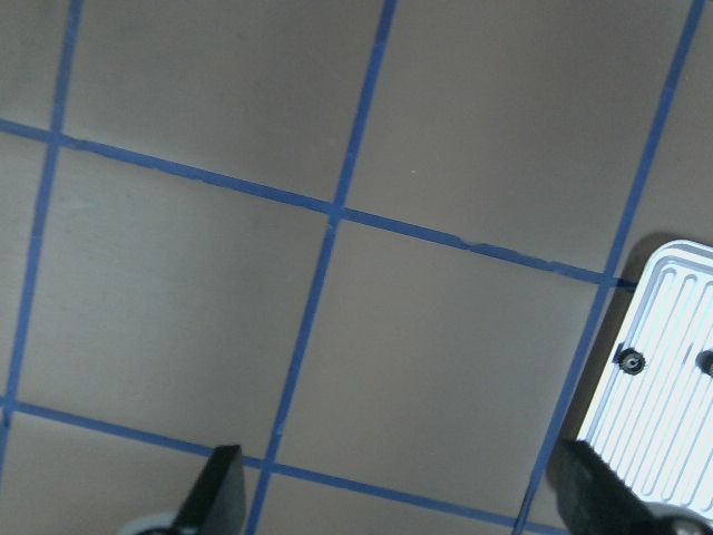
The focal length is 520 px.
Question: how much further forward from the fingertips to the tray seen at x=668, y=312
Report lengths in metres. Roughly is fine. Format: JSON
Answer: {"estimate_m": 0.29}

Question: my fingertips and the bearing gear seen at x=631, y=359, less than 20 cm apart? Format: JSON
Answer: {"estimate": false}

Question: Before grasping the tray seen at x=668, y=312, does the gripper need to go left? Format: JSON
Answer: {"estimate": false}

